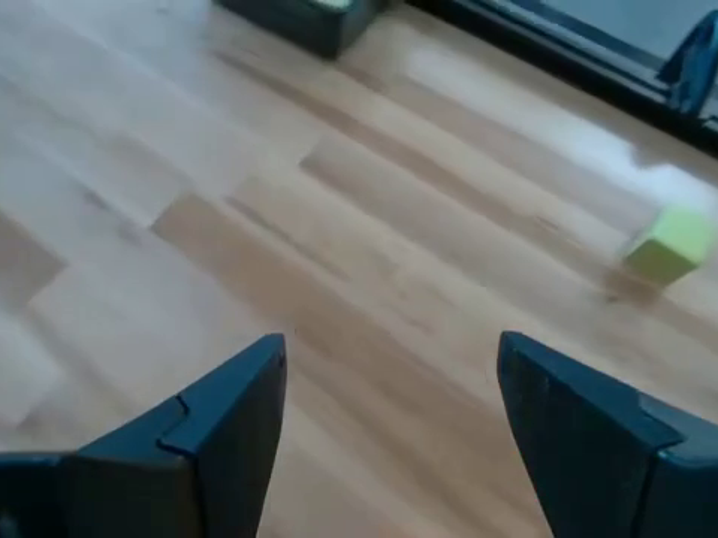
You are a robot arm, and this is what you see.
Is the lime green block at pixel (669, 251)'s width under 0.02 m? no
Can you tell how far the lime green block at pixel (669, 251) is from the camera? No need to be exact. 0.28 m
